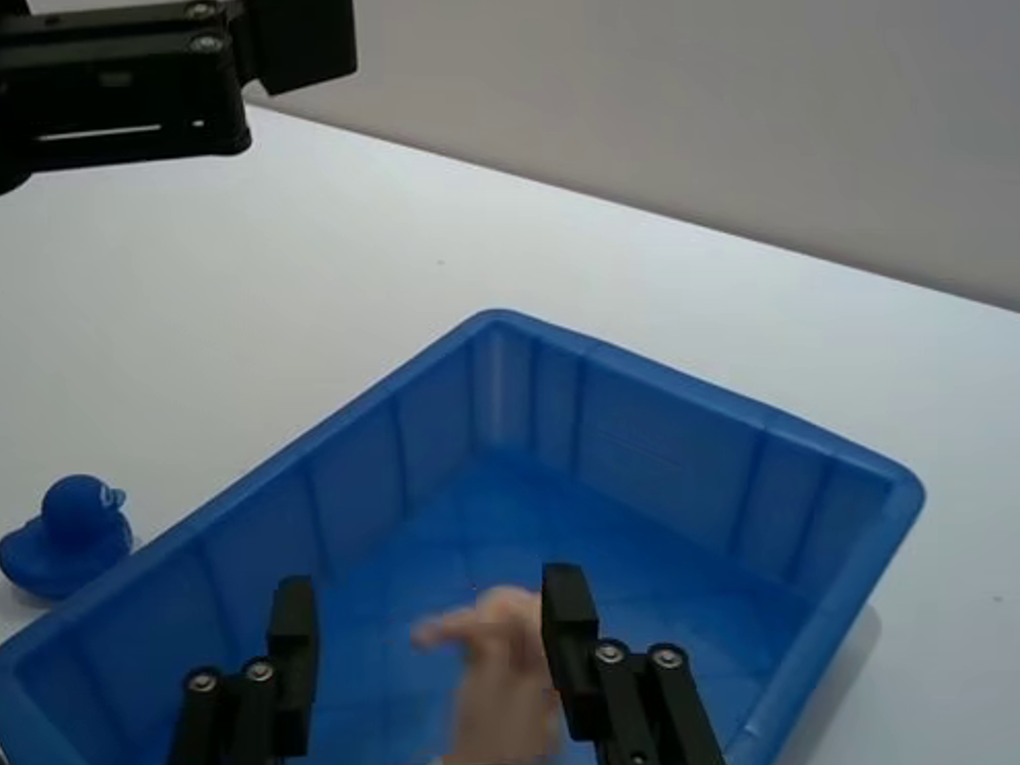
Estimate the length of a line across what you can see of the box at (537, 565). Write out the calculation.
Physical size ≈ 27.5 cm
Edges: (11, 636), (918, 514)
Apparent size = √((918 - 11)² + (636 - 514)²) = 915 px
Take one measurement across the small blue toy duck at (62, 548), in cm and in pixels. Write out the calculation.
Physical size ≈ 5.3 cm
Edges: (24, 589), (118, 491)
Apparent size = √((118 - 24)² + (589 - 491)²) = 136 px
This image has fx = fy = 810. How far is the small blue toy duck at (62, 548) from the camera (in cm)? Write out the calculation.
Distance = focal length · physical size / apparent size = 810 · 5.3 / 136 = 31.6 cm
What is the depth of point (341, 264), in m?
0.54
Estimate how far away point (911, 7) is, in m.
0.41
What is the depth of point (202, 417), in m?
0.43
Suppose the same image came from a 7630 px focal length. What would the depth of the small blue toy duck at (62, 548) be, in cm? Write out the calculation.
Distance = focal length · physical size / apparent size = 7630 · 5.3 / 136 = 297.3 cm
